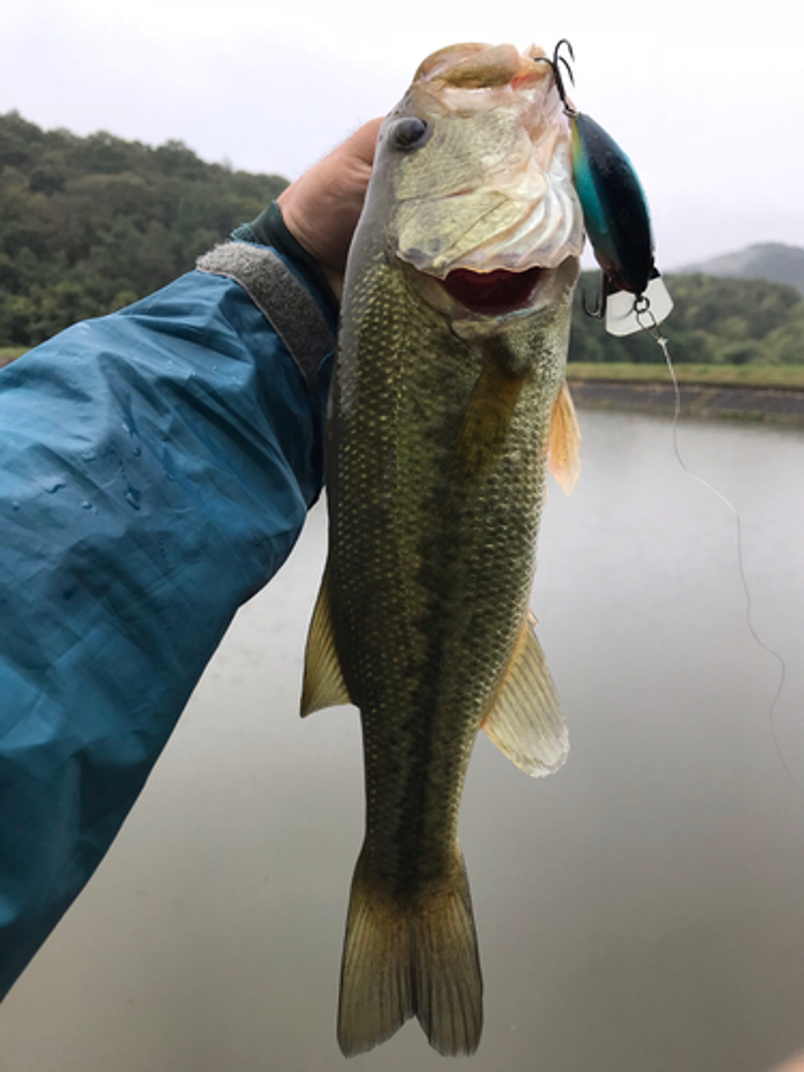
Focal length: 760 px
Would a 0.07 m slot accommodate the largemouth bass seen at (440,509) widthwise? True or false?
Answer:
False.
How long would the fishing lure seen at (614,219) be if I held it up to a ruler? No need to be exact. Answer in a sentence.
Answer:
The object referred to as the fishing lure seen at (614,219) is roughly 0.10 m long.
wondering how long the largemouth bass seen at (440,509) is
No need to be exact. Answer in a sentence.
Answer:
Tip to tip, the largemouth bass seen at (440,509) measures about 0.39 m.
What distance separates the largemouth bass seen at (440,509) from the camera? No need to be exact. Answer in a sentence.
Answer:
The largemouth bass seen at (440,509) sits 0.29 m from the camera.
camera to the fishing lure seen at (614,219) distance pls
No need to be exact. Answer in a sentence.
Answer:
The fishing lure seen at (614,219) appears at a camera distance of 0.26 m.
